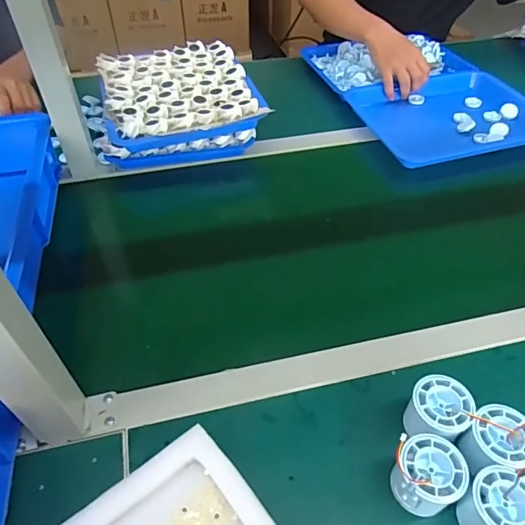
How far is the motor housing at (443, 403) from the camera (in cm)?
43.6
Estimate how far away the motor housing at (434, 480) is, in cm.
40.1
